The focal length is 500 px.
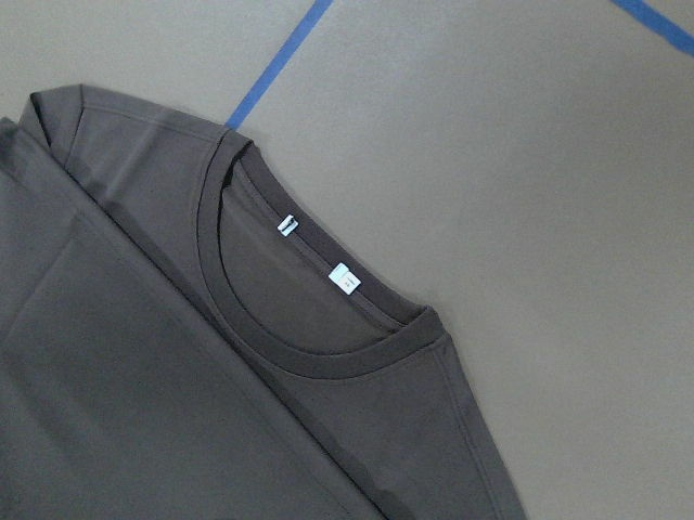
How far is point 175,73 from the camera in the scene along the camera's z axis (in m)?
0.370

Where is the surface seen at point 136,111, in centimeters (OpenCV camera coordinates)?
(-16.0, -11.1, 37.8)

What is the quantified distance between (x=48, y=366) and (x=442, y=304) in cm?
32.2

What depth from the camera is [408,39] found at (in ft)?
1.058

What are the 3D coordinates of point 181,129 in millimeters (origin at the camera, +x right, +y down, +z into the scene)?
(-122, -94, 367)

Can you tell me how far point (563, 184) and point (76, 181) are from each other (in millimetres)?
357

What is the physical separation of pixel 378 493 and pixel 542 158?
237 mm

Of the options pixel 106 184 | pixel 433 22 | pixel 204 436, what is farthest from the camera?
pixel 106 184

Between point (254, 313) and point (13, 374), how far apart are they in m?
0.229

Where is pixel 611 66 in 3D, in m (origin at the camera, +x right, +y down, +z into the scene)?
(0.152, -0.111, 0.290)

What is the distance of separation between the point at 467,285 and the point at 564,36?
15.9 centimetres

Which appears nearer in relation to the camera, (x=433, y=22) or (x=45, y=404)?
(x=433, y=22)

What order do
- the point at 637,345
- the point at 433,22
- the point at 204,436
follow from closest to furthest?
1. the point at 637,345
2. the point at 433,22
3. the point at 204,436

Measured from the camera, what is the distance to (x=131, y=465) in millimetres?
382

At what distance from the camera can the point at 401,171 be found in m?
0.325

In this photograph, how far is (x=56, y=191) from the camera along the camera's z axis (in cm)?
40.2

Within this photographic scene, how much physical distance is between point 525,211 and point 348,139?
0.402 ft

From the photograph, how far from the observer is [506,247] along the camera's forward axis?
0.308 m

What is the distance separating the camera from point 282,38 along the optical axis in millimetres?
347

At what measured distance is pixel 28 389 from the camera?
0.412 m

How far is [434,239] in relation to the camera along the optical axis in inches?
12.59

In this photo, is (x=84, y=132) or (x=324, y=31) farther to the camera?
(x=84, y=132)

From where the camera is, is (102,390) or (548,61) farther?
(102,390)
